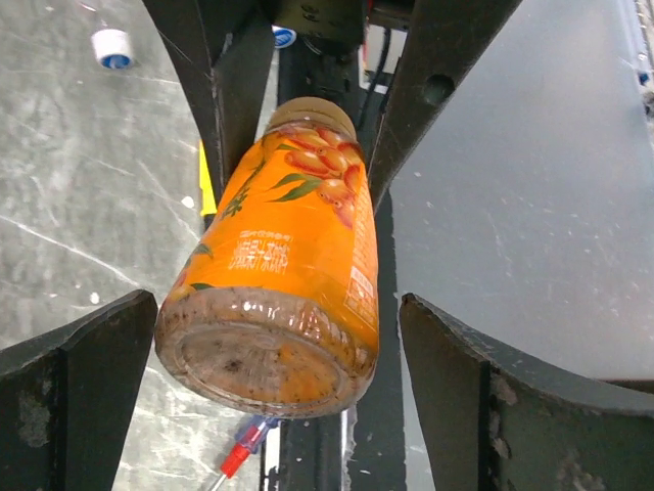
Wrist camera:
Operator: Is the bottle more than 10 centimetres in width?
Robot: no
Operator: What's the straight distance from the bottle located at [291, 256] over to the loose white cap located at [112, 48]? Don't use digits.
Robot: thirty-four centimetres
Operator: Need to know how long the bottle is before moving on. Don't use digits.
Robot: nine centimetres
